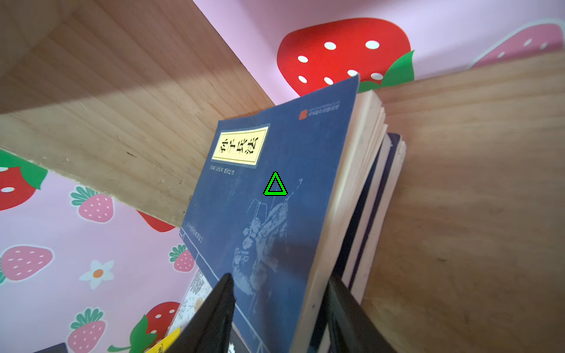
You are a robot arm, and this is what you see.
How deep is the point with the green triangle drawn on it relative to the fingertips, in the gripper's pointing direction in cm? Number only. 4.7
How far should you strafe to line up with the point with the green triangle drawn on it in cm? left 0.1
